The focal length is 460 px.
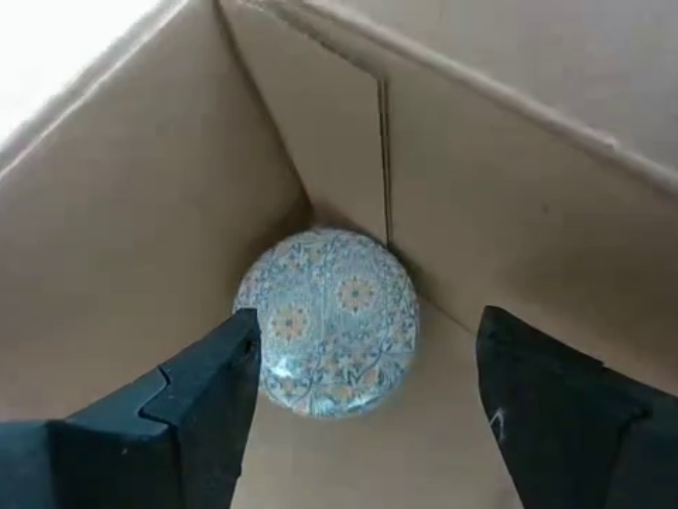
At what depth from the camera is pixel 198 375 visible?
0.070 m

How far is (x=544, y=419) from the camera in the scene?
2.99 inches

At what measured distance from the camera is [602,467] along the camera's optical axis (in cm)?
6.3

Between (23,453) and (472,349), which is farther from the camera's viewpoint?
(472,349)

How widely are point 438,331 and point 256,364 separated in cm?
10.8

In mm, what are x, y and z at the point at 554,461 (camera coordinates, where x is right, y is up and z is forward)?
(35, -33, 74)

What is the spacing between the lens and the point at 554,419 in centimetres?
7.3

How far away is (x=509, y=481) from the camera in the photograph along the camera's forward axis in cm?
16.4

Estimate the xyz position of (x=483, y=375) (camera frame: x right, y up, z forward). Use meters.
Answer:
(0.031, -0.026, 0.098)

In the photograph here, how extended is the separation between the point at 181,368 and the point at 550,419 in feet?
0.196

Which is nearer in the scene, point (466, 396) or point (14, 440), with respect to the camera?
point (14, 440)

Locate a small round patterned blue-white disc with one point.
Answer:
(326, 324)

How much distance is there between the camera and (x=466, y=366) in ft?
0.586

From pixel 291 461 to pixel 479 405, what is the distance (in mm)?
76

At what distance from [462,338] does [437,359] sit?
0.013 metres

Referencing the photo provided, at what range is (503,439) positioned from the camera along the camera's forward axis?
9.1cm

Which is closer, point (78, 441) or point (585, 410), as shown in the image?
point (78, 441)

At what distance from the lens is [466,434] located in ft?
0.562
